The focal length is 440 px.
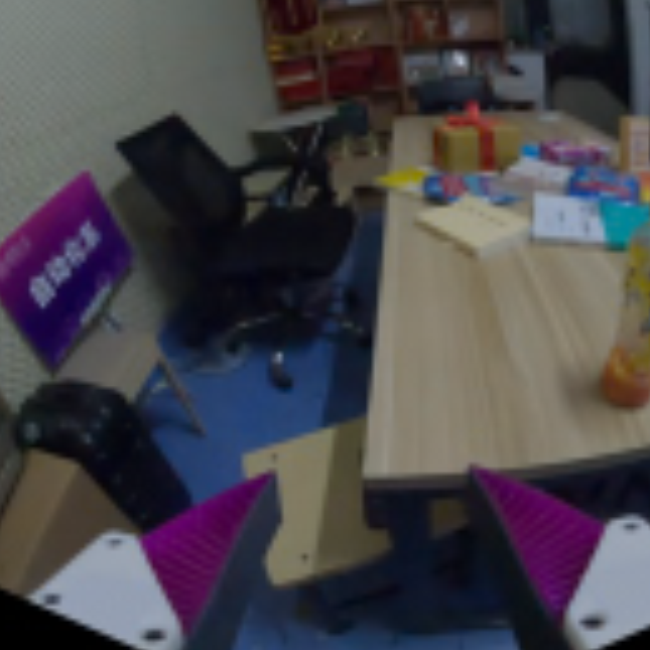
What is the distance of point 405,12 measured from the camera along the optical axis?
7.551 ft

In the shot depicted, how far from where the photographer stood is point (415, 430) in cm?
42.8

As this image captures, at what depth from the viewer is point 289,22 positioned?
92.30 inches

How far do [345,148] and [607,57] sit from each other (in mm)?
2125

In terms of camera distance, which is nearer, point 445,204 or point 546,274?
point 546,274

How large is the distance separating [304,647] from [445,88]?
2.49 metres

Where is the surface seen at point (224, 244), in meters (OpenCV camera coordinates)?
(-0.364, -0.284, 1.535)

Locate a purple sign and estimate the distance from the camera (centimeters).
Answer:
[57,264], 111.6 centimeters

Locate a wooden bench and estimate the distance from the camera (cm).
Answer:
(314, 501), 69.5 cm

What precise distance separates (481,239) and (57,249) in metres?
1.14

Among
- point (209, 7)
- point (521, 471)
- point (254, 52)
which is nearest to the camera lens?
point (521, 471)

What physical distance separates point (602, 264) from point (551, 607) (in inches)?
26.02

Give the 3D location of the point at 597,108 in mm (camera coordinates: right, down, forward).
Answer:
(1678, -1357, 2126)

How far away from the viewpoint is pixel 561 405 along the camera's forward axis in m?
0.40

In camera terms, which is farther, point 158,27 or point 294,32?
point 294,32

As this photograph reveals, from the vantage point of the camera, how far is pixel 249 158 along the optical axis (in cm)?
236.2

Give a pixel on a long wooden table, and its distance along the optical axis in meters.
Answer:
(486, 350), 0.497 meters

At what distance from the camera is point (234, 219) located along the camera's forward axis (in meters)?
1.58

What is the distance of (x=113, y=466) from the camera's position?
0.85m

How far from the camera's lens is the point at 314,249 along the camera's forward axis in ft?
4.59
